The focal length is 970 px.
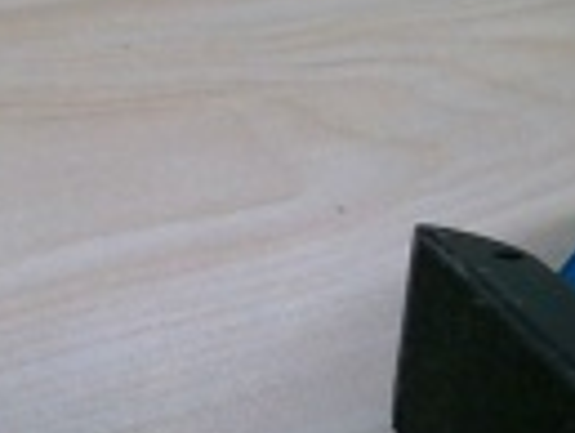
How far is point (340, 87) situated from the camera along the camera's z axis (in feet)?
0.664

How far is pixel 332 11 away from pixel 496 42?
36 mm

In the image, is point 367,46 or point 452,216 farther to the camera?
point 367,46

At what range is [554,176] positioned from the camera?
20.0 cm

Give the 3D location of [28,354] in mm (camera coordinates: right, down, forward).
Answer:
(-40, 22, 146)

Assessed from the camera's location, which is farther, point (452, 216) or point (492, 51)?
point (492, 51)

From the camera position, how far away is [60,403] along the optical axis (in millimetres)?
142

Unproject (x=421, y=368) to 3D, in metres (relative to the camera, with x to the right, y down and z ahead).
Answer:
(0.014, 0.017, 0.109)

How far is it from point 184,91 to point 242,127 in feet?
0.045

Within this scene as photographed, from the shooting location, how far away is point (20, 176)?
0.552ft

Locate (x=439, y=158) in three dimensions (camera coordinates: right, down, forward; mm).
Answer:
(28, -11, 196)

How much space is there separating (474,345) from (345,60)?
119 mm

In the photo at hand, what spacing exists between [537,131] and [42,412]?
0.118 metres

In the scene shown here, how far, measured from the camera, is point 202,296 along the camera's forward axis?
0.531 ft

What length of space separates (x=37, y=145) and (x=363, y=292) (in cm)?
6.4

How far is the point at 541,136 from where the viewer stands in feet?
0.679

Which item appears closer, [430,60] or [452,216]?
[452,216]

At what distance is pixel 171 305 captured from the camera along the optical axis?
159 mm

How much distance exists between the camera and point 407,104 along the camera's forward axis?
0.204 meters

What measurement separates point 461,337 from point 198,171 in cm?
8.8

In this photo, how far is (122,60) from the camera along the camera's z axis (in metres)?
0.193
